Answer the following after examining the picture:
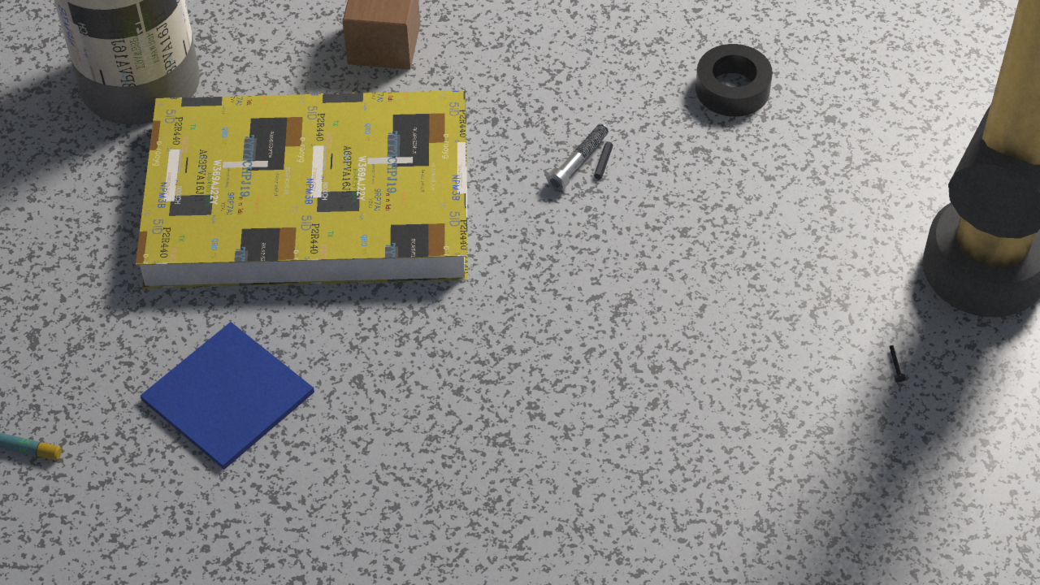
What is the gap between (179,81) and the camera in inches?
54.32

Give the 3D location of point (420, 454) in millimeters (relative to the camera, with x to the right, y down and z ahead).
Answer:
(-63, 102, 1216)

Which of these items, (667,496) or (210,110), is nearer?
(667,496)

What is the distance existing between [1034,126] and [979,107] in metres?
0.244

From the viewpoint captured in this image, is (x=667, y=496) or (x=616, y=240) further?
(x=616, y=240)

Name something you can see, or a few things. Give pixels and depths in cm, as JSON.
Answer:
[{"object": "bolt", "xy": [576, 158], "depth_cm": 134.8}]

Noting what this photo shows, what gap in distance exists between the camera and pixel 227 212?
1.303m

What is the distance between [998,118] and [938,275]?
0.145 m

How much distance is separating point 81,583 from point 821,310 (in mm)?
508

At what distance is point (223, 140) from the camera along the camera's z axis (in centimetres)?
134.3

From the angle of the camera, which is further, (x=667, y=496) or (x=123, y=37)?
(x=123, y=37)

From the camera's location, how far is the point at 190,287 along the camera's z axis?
1.299 meters

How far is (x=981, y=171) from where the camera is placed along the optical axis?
118.0 cm

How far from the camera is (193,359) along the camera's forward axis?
1256 mm

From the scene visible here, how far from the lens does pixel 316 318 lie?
128.1 cm

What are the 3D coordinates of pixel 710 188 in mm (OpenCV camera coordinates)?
(133, -73, 1346)

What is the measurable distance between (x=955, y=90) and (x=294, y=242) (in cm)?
49.3

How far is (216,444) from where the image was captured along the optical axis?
3.990 ft
